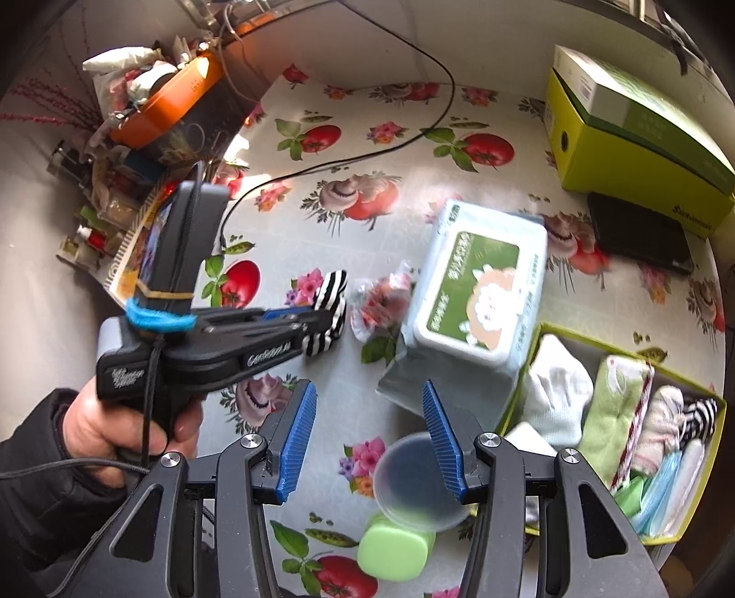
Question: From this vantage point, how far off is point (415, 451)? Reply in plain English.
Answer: The estimated depth of point (415, 451) from the camera is 16.2 centimeters.

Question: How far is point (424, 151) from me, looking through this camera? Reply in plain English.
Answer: The scene depth at point (424, 151) is 31.0 centimeters.

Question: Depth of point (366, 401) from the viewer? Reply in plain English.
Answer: Looking through the camera, point (366, 401) is about 23.9 centimeters away.

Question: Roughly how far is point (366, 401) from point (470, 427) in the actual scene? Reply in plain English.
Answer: Between point (366, 401) and point (470, 427), the distance is 16.3 centimeters.

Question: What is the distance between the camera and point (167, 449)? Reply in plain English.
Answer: The distance between the lens and point (167, 449) is 12.7 centimeters.

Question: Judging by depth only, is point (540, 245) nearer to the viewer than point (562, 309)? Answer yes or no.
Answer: yes

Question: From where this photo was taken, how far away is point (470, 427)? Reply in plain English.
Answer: Measured from the camera, point (470, 427) is 8.5 centimeters away.

